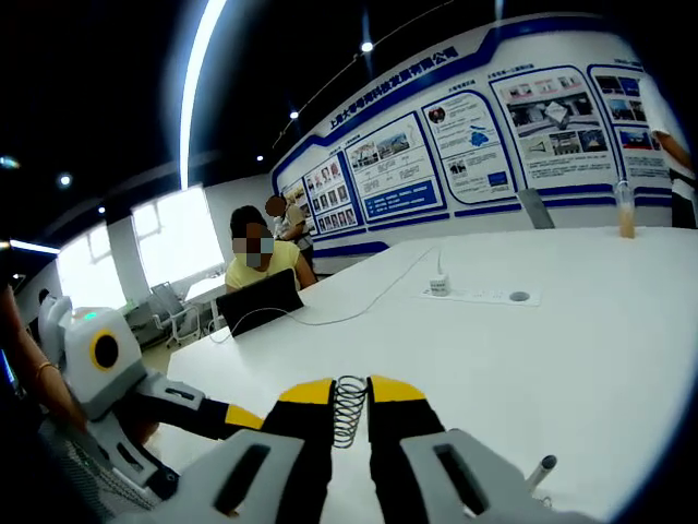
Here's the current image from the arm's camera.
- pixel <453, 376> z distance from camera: 24 centimetres.
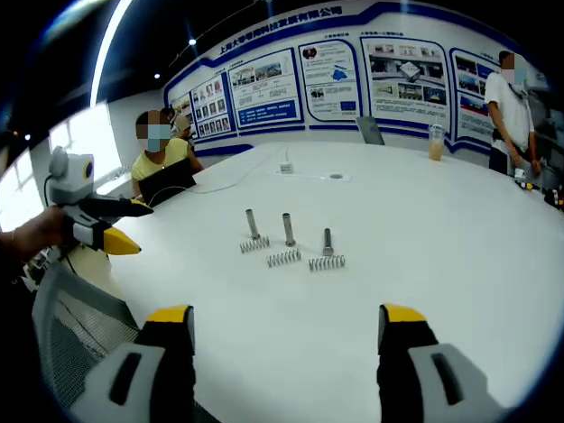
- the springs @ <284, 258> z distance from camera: 29 centimetres.
